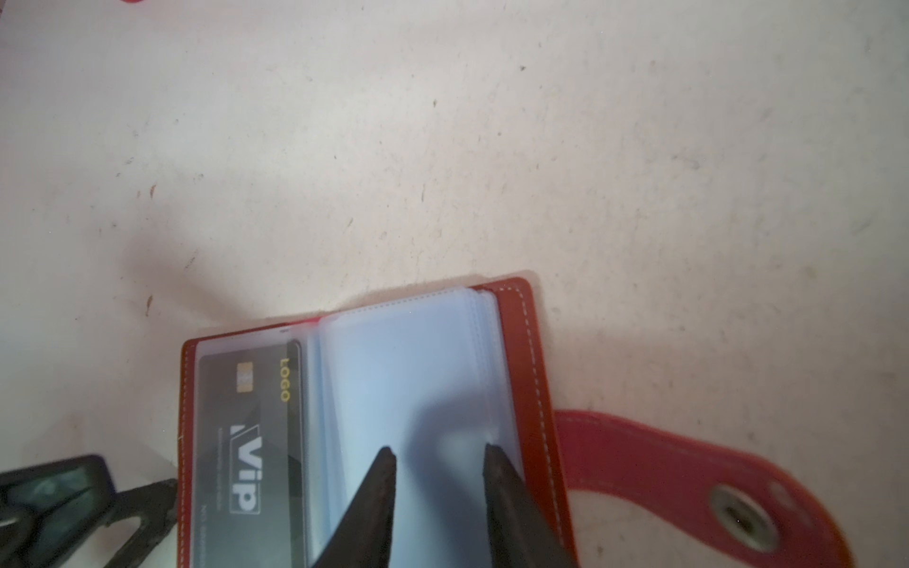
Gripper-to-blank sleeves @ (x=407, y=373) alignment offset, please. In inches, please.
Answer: Slide 0.5 in to the left and 0.4 in up.
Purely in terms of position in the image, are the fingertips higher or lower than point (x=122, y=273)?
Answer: In the image, the fingertips appear lower than point (x=122, y=273).
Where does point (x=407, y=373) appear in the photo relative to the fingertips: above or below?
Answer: Point (x=407, y=373) appears above the fingertips in the photo.
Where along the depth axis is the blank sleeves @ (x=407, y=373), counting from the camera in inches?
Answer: About 4.4 in.
